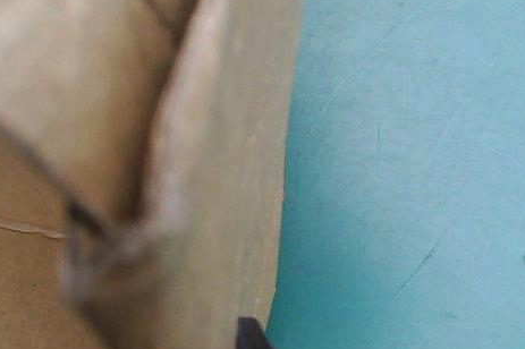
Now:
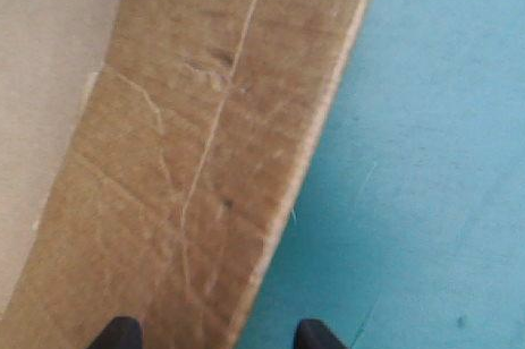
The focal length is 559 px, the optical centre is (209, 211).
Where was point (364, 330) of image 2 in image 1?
[434, 254]
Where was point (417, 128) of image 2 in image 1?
[511, 70]
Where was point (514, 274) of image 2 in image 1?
out of view
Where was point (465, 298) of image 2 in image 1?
out of view
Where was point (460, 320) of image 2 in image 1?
out of view
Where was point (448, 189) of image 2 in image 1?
out of view
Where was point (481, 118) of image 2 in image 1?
out of view
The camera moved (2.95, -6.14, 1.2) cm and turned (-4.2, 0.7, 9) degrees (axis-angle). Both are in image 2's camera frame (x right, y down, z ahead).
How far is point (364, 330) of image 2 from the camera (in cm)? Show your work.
Match in image 1: (434, 254)
Lens distortion: small
Without the rotation = (434, 254) rotated by (4.2, -0.7, -9) degrees = (427, 178)
Disparity in y = 178 − 330 = -152 px
Pixels from centre = 178 − 211 = -33 px
Depth = (focal length × move down − pixels from centre × move ahead) ÷ disparity = (559 × (-6.14) − (-33) × 1.2) ÷ (-152) = (-3432.26 − (-39.6)) ÷ (-152) = -3392.66 ÷ (-152) = 22.3 cm
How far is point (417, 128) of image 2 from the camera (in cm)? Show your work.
Match in image 1: (511, 70)
Lens distortion: small
Without the rotation = (511, 70) rotated by (4.2, -0.7, -9) degrees = (480, -20)
Disparity in y = -20 − 128 = -148 px
Pixels from centre = -20 − 211 = -231 px
Depth = (focal length × move down − pixels from centre × move ahead) ÷ disparity = (559 × (-6.14) − (-231) × 1.2) ÷ (-148) = (-3432.26 − (-277.2)) ÷ (-148) = -3155.06 ÷ (-148) = 21.3 cm
